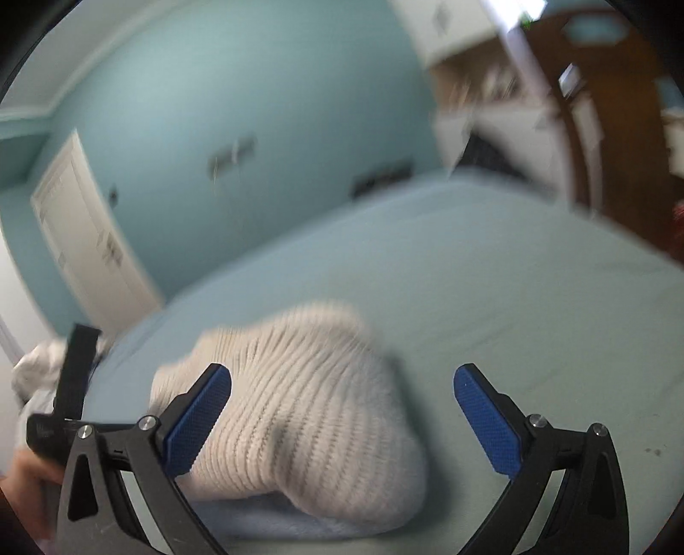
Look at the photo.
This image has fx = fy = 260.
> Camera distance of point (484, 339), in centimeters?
22.5 centimeters
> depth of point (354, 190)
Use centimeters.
162.1 centimeters
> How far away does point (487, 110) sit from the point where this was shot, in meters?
0.961 meters
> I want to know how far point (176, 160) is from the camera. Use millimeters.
1335 millimeters
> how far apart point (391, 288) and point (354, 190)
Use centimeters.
142.9 centimeters
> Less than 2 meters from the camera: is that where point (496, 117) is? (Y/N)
Y
